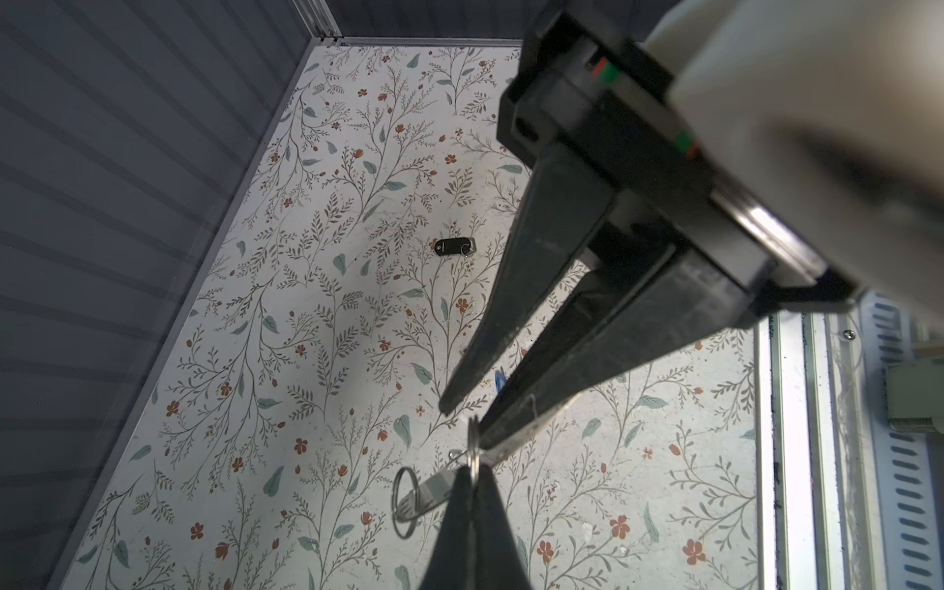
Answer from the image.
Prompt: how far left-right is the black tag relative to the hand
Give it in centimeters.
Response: 2.3 cm left.

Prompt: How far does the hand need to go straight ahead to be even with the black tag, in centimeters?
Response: 35.3 cm.

